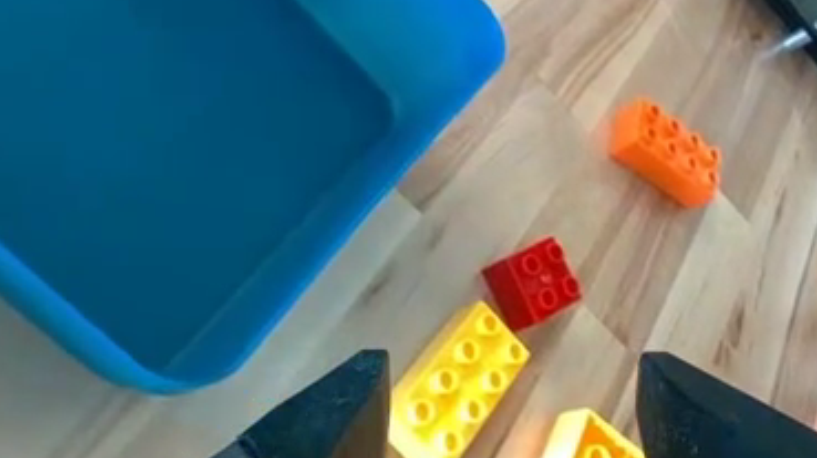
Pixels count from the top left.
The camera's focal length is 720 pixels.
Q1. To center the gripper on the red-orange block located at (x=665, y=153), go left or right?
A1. right

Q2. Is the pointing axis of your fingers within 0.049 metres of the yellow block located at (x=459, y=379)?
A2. no

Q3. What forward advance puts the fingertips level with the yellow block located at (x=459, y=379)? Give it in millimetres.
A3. 148

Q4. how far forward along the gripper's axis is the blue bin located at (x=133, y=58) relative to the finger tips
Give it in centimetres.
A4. 17.4

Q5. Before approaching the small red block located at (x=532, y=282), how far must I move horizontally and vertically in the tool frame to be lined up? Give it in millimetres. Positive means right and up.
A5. 20, -59

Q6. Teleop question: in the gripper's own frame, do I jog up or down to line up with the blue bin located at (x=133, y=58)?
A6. up

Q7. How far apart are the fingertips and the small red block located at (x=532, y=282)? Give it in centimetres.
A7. 20.5

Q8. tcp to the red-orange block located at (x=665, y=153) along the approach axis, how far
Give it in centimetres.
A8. 28.8

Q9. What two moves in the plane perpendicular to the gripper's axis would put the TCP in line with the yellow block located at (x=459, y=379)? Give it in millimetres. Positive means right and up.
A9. -11, -81

